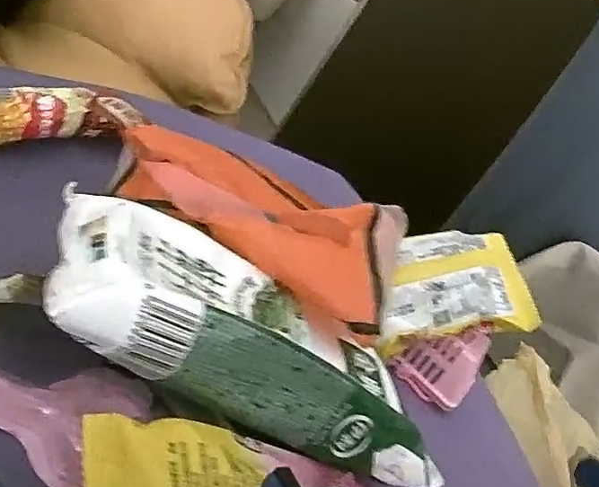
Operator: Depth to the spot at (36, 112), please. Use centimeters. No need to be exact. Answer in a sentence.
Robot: In this image, the depth of the spot at (36, 112) is roughly 25 cm.
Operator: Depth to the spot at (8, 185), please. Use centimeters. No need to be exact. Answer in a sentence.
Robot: In this image, the depth of the spot at (8, 185) is roughly 24 cm.
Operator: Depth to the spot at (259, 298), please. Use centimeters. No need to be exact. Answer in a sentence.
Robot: In this image, the depth of the spot at (259, 298) is roughly 20 cm.
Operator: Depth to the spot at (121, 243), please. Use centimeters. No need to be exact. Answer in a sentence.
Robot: In this image, the depth of the spot at (121, 243) is roughly 16 cm.
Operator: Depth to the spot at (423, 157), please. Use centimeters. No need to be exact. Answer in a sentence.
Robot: In this image, the depth of the spot at (423, 157) is roughly 63 cm.
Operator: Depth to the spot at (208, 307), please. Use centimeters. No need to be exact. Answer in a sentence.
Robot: In this image, the depth of the spot at (208, 307) is roughly 15 cm.
